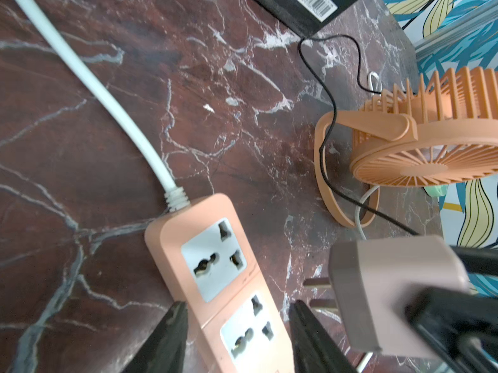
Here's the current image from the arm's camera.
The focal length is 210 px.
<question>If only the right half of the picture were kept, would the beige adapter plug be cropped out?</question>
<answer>no</answer>
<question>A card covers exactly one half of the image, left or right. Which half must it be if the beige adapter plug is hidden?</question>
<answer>right</answer>
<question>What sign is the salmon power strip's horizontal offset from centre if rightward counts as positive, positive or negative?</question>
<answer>negative</answer>
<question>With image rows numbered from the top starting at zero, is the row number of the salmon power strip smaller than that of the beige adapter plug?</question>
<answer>yes</answer>
